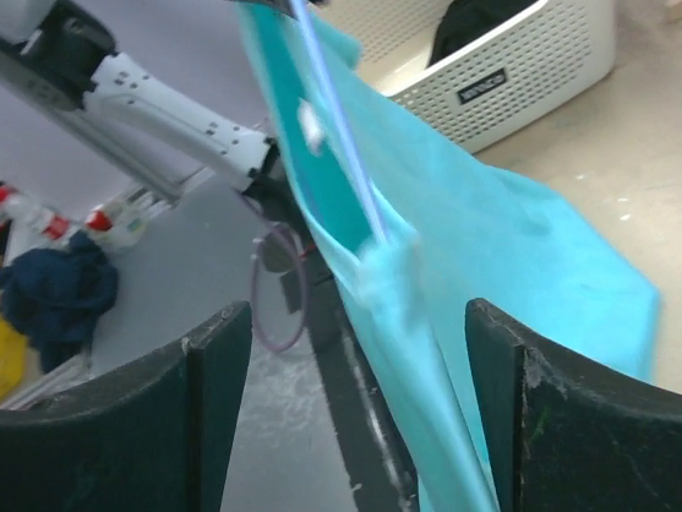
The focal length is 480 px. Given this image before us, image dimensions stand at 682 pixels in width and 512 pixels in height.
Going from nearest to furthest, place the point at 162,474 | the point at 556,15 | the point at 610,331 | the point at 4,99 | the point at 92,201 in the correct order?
the point at 162,474 → the point at 610,331 → the point at 556,15 → the point at 4,99 → the point at 92,201

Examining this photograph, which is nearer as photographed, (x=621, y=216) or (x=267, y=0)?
(x=267, y=0)

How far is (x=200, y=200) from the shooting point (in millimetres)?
888

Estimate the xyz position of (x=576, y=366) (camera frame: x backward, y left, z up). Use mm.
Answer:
(-88, -44, -21)

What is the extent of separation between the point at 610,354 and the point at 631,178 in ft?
0.678

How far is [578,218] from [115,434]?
20.53 inches

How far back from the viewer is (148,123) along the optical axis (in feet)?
1.777

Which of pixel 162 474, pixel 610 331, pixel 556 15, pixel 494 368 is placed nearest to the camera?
pixel 162 474

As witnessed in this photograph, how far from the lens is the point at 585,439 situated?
6.8cm

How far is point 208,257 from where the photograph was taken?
2.610 ft

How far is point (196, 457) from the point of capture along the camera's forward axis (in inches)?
3.94

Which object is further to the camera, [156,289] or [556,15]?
[156,289]

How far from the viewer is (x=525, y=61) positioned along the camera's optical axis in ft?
1.669

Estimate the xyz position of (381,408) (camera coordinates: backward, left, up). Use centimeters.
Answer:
(-51.6, -4.4, -16.4)

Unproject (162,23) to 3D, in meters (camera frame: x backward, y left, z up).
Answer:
(-0.731, 0.270, 0.350)

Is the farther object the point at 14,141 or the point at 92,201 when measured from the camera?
the point at 92,201

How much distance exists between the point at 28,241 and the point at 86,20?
2.902 ft

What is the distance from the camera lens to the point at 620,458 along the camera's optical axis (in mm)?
59

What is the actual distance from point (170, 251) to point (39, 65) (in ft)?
1.372

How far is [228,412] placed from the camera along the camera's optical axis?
12.4 centimetres

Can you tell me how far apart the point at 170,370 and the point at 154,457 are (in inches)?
0.59

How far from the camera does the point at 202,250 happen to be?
2.666 ft

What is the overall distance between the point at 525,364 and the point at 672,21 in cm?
66.5
